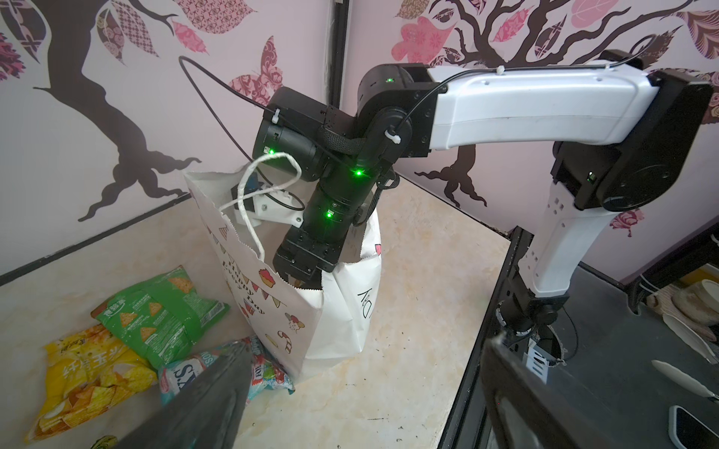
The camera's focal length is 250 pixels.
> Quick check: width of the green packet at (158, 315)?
0.131 metres
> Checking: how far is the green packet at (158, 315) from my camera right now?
0.387 metres
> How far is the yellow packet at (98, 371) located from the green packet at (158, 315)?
0.091 metres
